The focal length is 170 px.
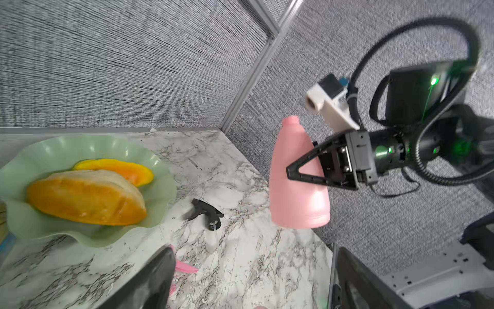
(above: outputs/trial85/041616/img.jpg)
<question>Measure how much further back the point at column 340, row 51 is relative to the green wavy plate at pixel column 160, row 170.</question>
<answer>22.5 cm</answer>
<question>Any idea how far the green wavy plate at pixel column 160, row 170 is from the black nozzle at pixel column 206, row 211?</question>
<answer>13.9 cm</answer>
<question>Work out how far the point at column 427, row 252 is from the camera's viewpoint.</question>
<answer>58.2 cm</answer>
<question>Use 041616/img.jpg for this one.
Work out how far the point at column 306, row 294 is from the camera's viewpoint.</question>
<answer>44.9 cm</answer>
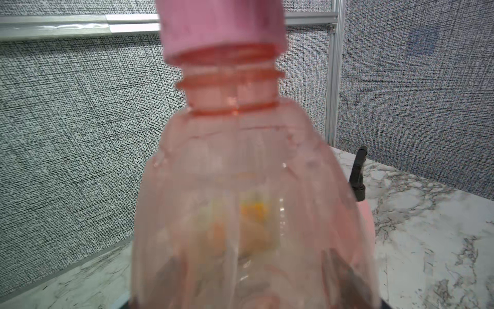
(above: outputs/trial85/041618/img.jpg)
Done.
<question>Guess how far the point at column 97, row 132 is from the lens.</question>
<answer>40.6 cm</answer>
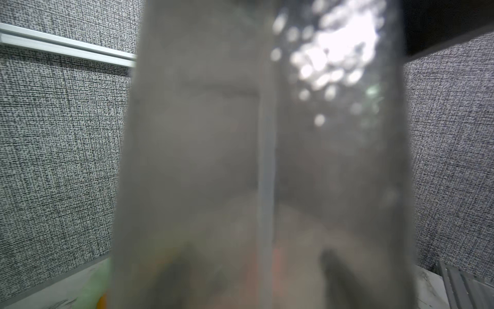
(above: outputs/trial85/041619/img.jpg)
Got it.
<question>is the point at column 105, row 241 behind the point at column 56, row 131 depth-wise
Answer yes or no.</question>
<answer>Yes</answer>
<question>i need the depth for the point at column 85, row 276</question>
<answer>38.8 cm</answer>
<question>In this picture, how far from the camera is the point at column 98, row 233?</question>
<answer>44.9 cm</answer>
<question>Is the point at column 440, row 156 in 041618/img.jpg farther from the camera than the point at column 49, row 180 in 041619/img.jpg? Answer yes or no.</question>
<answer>Yes</answer>
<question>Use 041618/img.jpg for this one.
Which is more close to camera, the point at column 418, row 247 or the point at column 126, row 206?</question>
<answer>The point at column 418, row 247</answer>
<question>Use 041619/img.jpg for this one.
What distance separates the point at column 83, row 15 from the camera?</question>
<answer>34.7 cm</answer>
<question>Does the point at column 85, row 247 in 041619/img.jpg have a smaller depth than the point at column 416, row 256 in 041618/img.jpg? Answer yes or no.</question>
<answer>No</answer>
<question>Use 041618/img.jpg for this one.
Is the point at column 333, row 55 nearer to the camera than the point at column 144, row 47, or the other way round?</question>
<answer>The point at column 144, row 47</answer>
